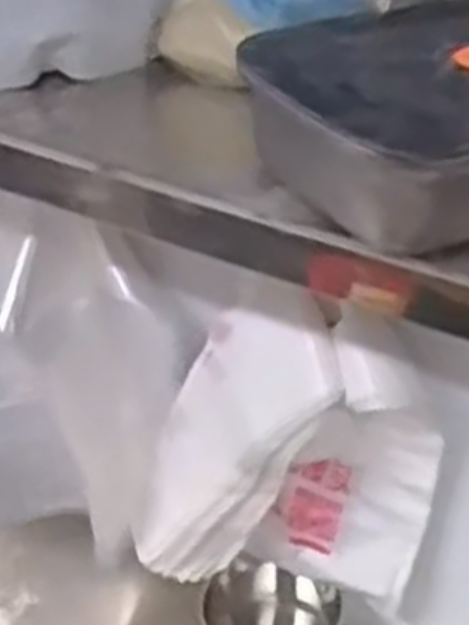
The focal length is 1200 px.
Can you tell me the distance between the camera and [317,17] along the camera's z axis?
0.505 m

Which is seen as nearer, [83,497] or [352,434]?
[352,434]

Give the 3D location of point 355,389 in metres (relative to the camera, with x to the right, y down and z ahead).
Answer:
(0.072, 0.046, 0.722)

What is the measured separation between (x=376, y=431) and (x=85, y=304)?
0.686ft

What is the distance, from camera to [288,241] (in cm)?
47.9

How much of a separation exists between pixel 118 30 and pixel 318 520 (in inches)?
16.22

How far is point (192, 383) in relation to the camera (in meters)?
0.802

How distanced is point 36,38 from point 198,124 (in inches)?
3.21

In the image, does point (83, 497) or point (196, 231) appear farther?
point (83, 497)

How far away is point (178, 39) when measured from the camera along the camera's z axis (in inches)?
22.51

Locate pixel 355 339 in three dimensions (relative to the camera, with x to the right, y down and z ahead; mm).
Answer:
(72, 16, 716)

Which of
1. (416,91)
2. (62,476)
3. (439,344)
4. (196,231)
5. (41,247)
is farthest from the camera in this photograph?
(62,476)

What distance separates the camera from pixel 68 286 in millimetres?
804

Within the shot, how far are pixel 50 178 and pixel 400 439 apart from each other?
347 mm

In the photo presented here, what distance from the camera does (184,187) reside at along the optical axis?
490mm

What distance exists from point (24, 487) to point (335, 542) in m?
0.223

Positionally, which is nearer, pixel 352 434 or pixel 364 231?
pixel 364 231

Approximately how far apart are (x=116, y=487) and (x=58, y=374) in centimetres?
9.4

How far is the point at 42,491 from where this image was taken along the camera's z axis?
2.911ft

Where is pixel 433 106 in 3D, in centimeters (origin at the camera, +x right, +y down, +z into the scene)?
(7.5, -7.8, 44.6)

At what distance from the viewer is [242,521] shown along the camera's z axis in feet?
2.714

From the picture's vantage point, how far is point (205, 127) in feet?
1.840

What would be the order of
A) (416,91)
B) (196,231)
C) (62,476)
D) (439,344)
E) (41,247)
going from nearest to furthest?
(416,91), (196,231), (439,344), (41,247), (62,476)
